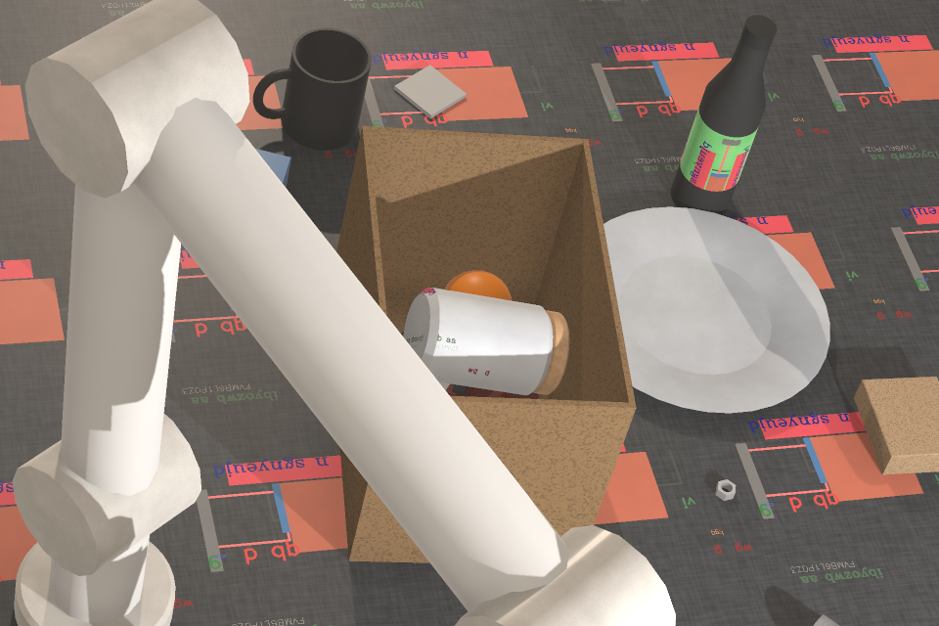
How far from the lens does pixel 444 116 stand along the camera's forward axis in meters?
2.46

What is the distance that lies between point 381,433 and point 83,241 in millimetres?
270

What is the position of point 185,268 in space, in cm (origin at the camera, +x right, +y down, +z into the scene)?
(-26.2, -4.1, 226.3)

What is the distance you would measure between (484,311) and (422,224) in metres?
0.23

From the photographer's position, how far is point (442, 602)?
2070 millimetres

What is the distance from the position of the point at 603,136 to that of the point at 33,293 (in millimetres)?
612

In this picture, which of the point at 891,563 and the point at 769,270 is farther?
the point at 769,270

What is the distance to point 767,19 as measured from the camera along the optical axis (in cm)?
228.3

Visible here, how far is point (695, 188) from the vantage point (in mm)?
2399

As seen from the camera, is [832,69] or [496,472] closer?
[496,472]

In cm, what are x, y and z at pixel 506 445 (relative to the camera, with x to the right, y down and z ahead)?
(3.0, 10.7, 197.8)

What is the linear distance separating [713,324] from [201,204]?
2.921 ft

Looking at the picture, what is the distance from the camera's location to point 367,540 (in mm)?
2060

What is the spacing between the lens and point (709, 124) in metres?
2.34

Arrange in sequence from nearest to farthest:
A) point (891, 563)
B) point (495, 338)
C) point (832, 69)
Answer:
point (495, 338) < point (891, 563) < point (832, 69)

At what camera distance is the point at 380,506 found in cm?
202.5

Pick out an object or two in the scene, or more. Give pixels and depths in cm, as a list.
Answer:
- mug [321,89]: 233.4 cm
- tile [429,91]: 246.9 cm

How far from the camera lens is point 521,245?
224.0cm
